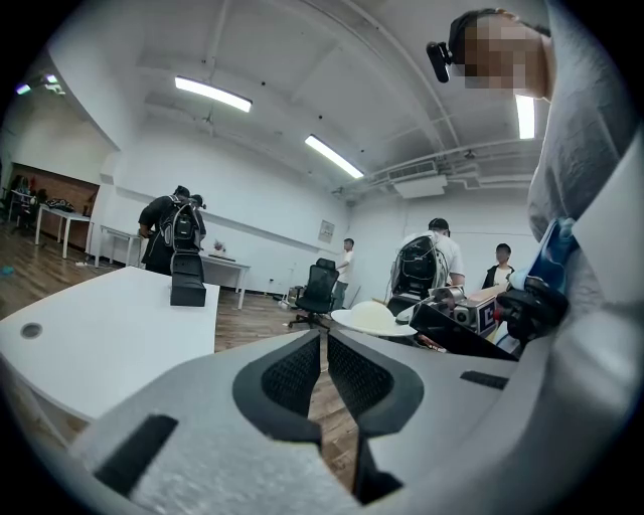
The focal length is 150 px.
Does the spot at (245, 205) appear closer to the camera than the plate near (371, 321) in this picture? No
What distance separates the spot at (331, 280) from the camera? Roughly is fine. Roughly 7 feet
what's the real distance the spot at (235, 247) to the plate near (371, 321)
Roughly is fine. Roughly 10 feet
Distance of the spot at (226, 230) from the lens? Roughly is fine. Roughly 9 feet
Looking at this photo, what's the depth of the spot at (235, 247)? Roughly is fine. Roughly 9 feet
